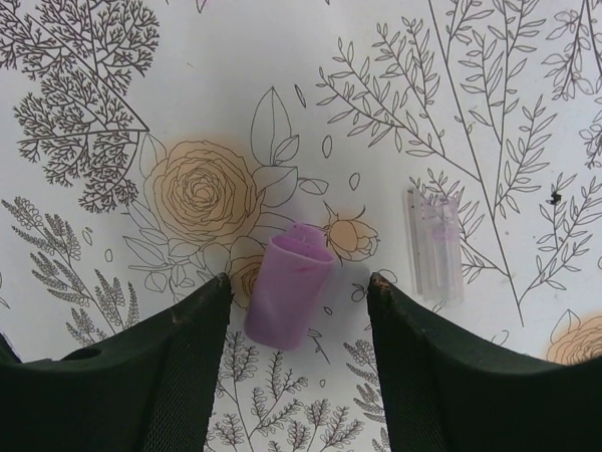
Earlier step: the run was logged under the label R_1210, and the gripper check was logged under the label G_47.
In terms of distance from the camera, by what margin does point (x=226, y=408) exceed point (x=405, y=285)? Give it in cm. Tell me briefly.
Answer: By about 2.3 centimetres.
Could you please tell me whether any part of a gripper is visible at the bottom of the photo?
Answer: Yes, it is.
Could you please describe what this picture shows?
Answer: A pinkish-purple, tube-like object lies between two black gripper fingers on a white surface printed with flowers and leafy branches, with a small clear piece to its right.
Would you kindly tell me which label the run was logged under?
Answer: The run was logged under the label R_1210.
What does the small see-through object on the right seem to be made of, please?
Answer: Clear plastic.
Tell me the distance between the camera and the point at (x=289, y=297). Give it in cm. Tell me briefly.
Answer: Estimated at 13.6 centimetres.
